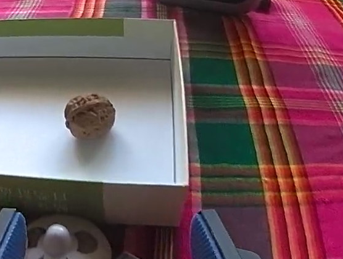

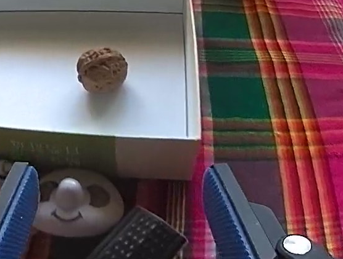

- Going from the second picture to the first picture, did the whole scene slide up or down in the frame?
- Down
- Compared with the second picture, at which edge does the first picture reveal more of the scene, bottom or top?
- Top
